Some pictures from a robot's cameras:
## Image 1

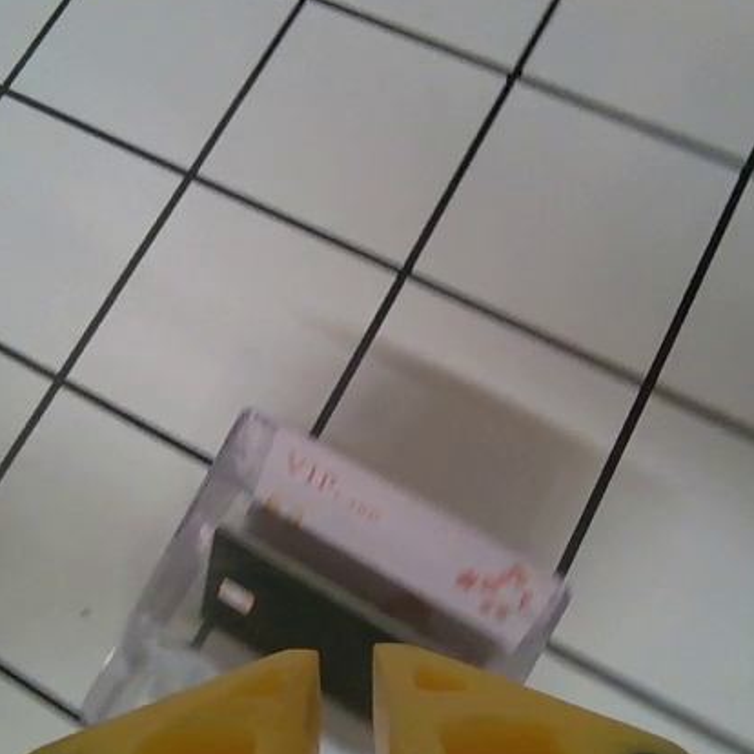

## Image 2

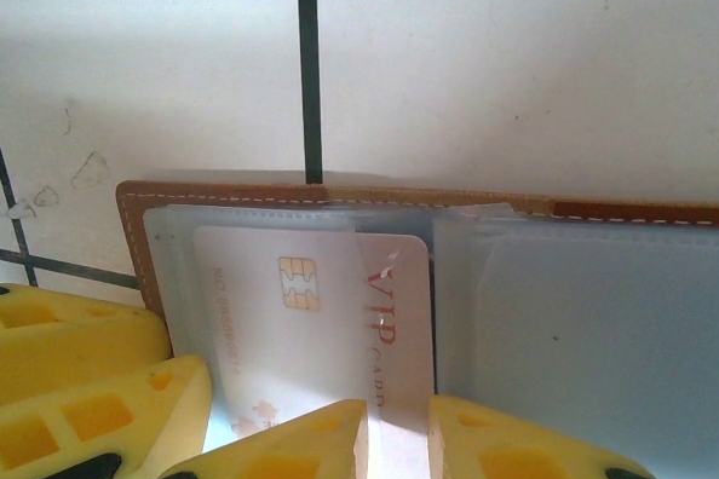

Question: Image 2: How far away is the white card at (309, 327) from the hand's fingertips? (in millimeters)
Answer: 26 mm

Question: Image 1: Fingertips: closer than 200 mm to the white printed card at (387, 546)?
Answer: yes

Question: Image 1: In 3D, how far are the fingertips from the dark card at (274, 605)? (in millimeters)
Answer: 116 mm

